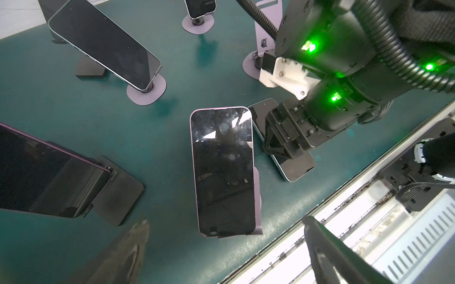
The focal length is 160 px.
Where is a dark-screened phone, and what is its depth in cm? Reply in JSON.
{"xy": [223, 169], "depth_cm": 18.5}
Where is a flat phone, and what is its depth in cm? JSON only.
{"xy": [295, 167], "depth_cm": 28.2}
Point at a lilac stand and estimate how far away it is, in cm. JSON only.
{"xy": [258, 201], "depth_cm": 19.7}
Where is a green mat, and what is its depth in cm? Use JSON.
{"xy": [160, 147], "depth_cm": 30.6}
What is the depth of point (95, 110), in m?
0.338
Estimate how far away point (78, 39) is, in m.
0.243
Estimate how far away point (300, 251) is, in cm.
24.2
